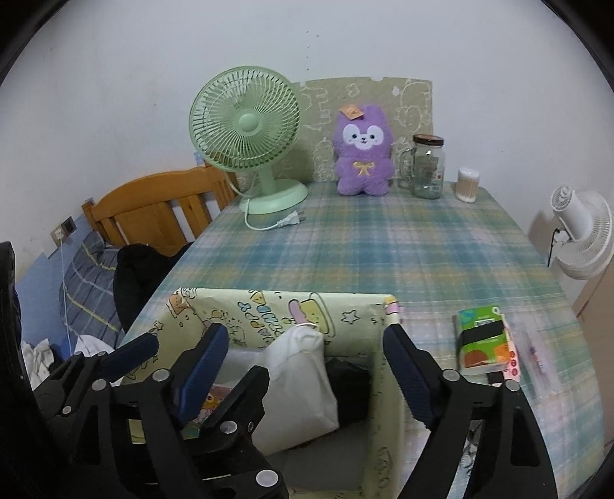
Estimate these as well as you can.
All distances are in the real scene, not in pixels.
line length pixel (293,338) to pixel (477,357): 18 centimeters.
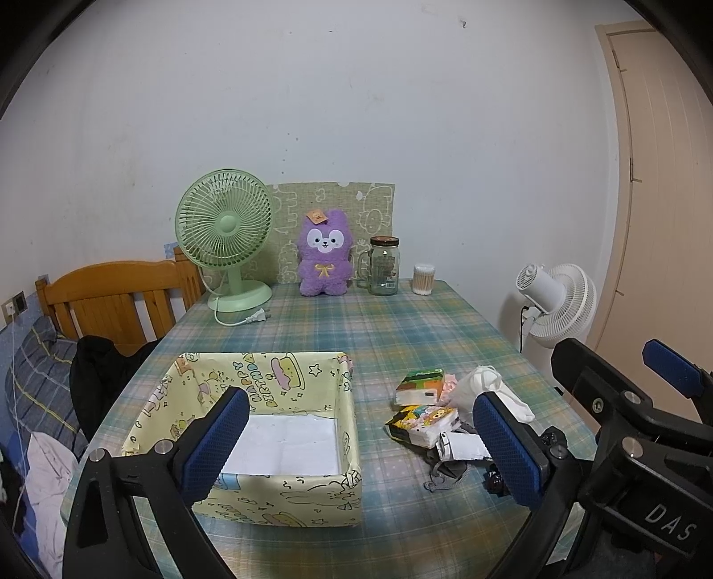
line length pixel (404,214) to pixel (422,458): 63 centimeters.
